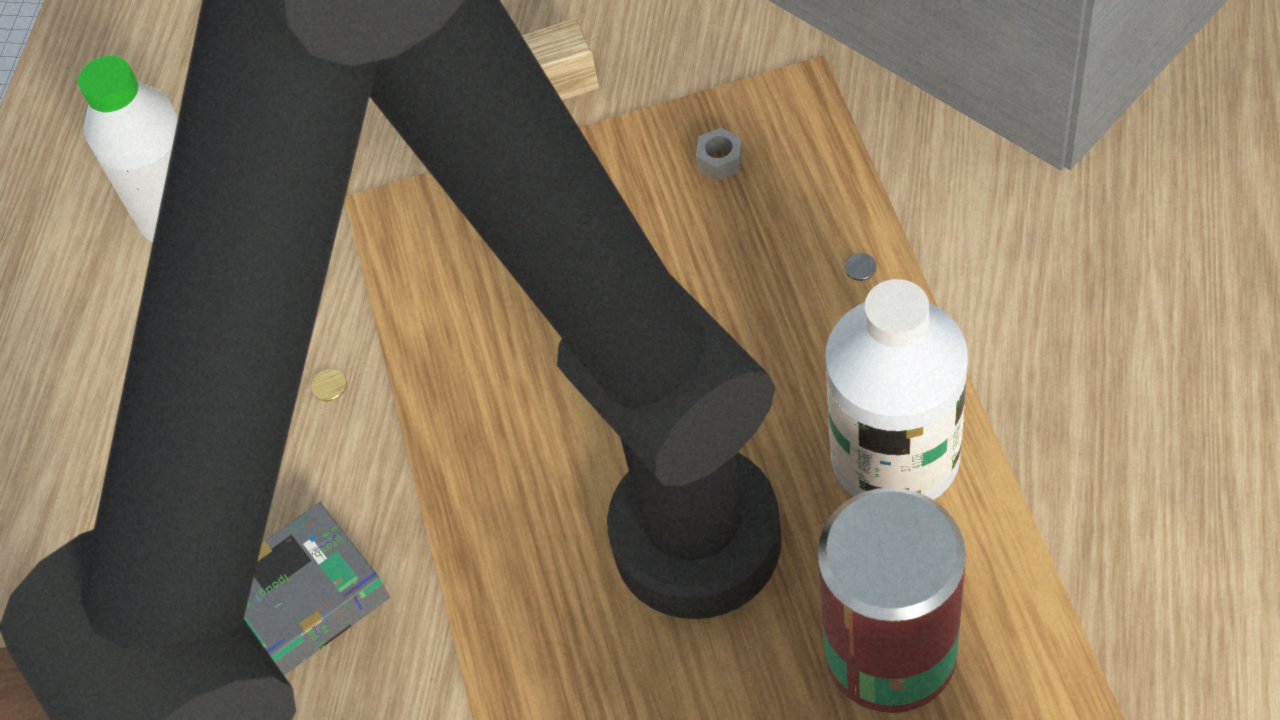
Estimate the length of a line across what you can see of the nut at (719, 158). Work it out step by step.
True span: about 3.2 cm
Edges: (719, 128), (719, 179)
Span in pixels = 179 - 128 = 51 px
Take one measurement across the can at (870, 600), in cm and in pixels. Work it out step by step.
True span: about 6.3 cm
Edges: (821, 600), (961, 600)
Span in pixels = 961 - 821 = 140 px
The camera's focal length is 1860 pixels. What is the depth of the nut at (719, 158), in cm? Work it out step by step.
Depth = focal length * true span / span in pixels = 1860 * 3.2 / 51 = 116.7 cm
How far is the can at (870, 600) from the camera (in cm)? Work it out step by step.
Depth = focal length * true span / span in pixels = 1860 * 6.3 / 140 = 83.7 cm
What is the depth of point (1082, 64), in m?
1.00
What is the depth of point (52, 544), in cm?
102.7
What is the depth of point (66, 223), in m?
1.14
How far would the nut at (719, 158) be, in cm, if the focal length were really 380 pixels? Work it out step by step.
Depth = focal length * true span / span in pixels = 380 * 3.2 / 51 = 23.8 cm
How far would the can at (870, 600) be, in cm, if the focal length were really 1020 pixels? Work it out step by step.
Depth = focal length * true span / span in pixels = 1020 * 6.3 / 140 = 45.9 cm
